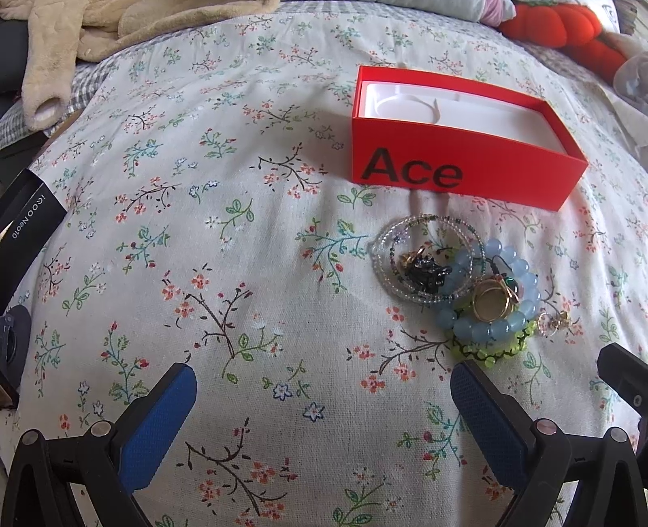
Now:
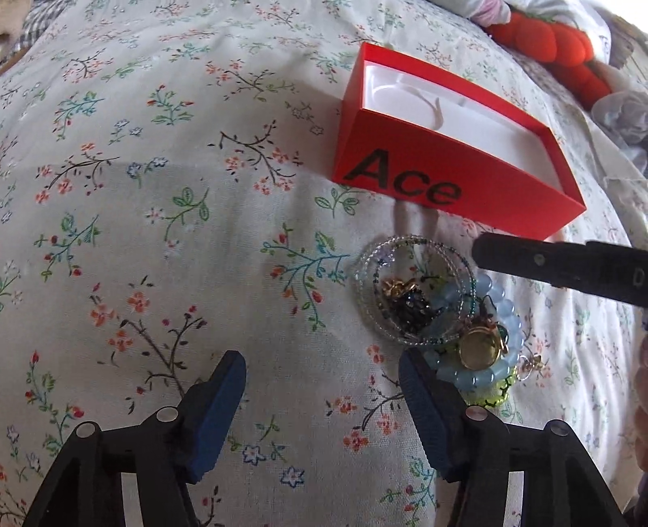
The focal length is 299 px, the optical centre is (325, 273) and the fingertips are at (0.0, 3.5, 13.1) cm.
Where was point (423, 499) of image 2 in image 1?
[443, 449]
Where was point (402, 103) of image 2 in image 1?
[401, 109]
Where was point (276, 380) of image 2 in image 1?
[305, 333]
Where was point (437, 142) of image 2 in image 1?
[429, 132]
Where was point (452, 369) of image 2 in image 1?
[467, 323]
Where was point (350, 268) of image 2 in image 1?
[369, 246]
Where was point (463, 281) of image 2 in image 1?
[472, 246]
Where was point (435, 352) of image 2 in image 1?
[453, 311]
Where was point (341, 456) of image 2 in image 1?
[359, 396]
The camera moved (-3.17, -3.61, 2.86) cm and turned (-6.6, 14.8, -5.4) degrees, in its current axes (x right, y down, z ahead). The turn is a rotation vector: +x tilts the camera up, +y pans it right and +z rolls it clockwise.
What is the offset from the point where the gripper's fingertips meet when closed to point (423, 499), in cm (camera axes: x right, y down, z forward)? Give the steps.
Match in image 1: (443, 449)
Lens distortion: too large to triangulate
Estimated depth ≈ 11.1 cm
Right of the camera ≈ 4.9 cm
Down from the camera ≈ 11.2 cm
From the fingertips = (right, down, depth) − fingertips = (4.9, 11.2, 11.1) − (0.0, 3.5, 13.1) = (4.9, 7.7, -2.0) cm
If I closed now, would that point be between the fingertips? no
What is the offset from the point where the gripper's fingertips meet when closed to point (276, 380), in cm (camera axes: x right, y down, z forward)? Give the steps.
Match in image 1: (305, 333)
Lens distortion: small
Without the rotation = (305, 333) rotated by (6.6, -14.8, 5.4) degrees = (221, 294)
Disparity in y = 294 − 380 = -86 px
Pixels from centre = 294 − 273 = 21 px
Depth = (focal length × move down − pixels from centre × move ahead) ÷ disparity = (299 × (-3.61) − 21 × 2.86) ÷ (-86) = (-1079.39 − 60.06) ÷ (-86) = -1139.45 ÷ (-86) = 13.2 cm
Right of the camera ≈ -2.3 cm
Down from the camera ≈ 5.1 cm
From the fingertips = (right, down, depth) − fingertips = (-2.3, 5.1, 13.2) − (0.0, 3.5, 13.1) = (-2.3, 1.6, 0.1) cm
If I closed now, would that point be between the fingertips? maybe
